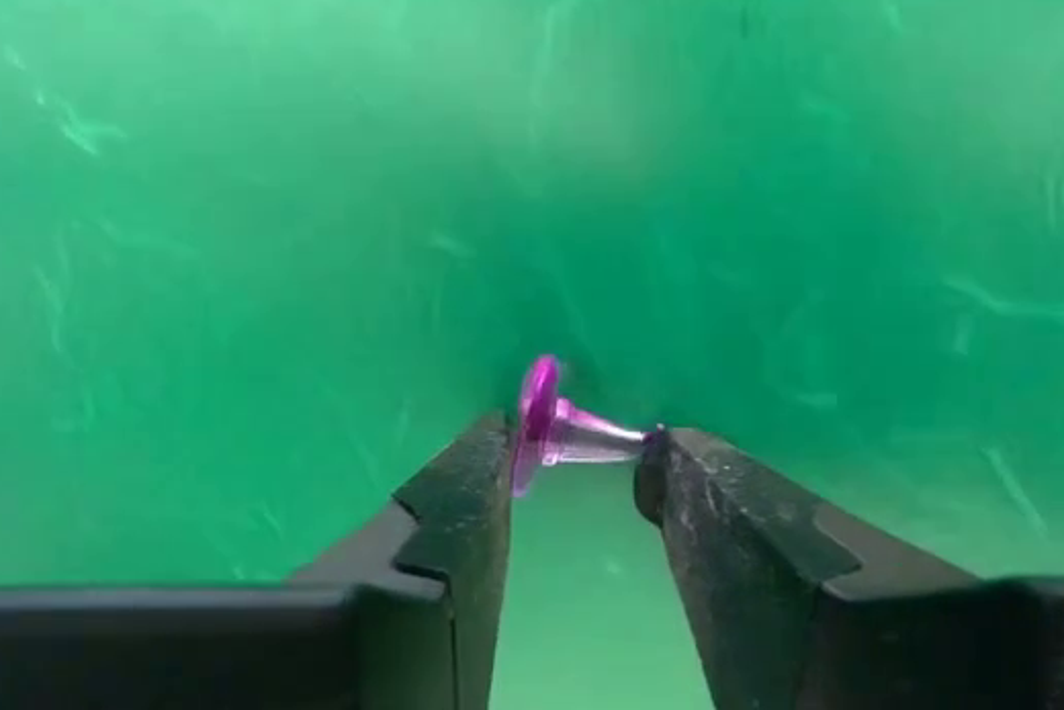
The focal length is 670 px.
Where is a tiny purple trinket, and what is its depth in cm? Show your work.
Location: (567, 434)
Edges: (541, 356), (577, 460)
Apparent size = √((577 − 541)² + (460 − 356)²) = 110 px
True size ≈ 1.5 cm
Distance = focal length × true size ÷ apparent size = 670 × 1.5 ÷ 110 = 9.1 cm
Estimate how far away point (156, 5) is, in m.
0.084
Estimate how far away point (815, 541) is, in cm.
6.5
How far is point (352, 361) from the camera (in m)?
0.092
